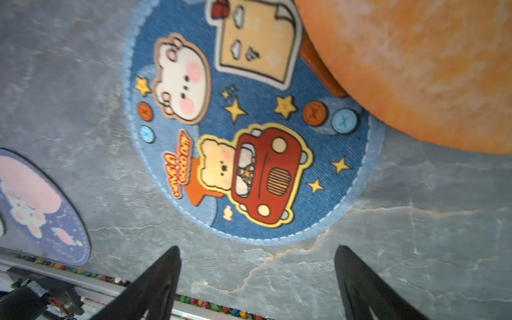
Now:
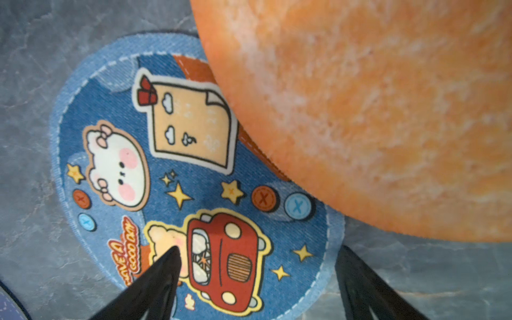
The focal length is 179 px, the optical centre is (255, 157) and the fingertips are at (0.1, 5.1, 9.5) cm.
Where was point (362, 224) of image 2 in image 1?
[398, 142]
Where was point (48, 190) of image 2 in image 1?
[113, 104]
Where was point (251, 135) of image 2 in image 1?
[314, 43]
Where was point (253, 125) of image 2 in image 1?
[318, 33]
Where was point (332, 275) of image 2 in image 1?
[362, 191]
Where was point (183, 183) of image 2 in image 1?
[240, 98]
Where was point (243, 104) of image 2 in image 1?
[312, 11]
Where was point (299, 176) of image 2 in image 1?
[351, 85]
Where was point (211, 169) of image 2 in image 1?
[269, 85]
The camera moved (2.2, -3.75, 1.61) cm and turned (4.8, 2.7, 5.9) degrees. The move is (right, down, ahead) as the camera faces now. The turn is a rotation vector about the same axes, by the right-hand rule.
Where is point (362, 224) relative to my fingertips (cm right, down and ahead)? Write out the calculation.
Same point in image 1: (398, 142)
Lens distortion: small
Corrected for the turn = (398, 142) rotated by (-4.8, -2.7, -5.9) degrees = (382, 144)
Shift in y = 144 - 224 = -80 px
Pixels from centre = 144 - 157 = -13 px
Depth = (focal length * move down - pixels from centre * move ahead) / shift = (179 * (-3.75) - (-13) * 1.61) / (-80) = (-671.25 - (-20.93)) / (-80) = -650.32 / (-80) = 8.1 cm
Right of the camera = (x - centre x) * depth / focal length = (362 - 255) * 8.1 / 179 = 4.8 cm
Down from the camera = (y - centre y) * depth / focal length = (224 - 157) * 8.1 / 179 = 3.0 cm
From the fingertips = (right, down, depth) - fingertips = (4.8, 3.0, 8.1) - (0.1, 5.1, 9.5) = (4.7, -2.1, -1.4) cm
Is that point where the fingertips would close? no
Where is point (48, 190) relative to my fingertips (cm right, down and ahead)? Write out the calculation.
Same point in image 1: (113, 104)
Lens distortion: small, but non-square pixels can throw off triangulation
Depth by eye: about 12.3 cm
Right of the camera: about -14.3 cm
Down from the camera: about 2.1 cm
From the fingertips = (right, down, depth) - fingertips = (-14.3, 2.1, 12.3) - (0.1, 5.1, 9.5) = (-14.4, -3.0, 2.8) cm
Is that point where the fingertips would close? no
